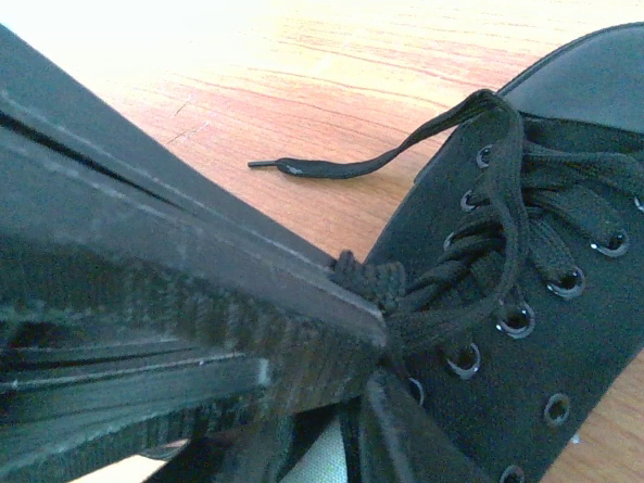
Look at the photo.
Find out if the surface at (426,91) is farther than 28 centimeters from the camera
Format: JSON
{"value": false}
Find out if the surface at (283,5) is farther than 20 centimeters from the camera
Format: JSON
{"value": true}
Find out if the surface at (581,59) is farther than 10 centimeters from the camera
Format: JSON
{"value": true}
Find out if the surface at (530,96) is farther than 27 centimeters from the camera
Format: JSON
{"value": false}
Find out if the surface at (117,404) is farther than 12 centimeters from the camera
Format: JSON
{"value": false}
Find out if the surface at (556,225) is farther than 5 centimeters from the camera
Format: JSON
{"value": true}
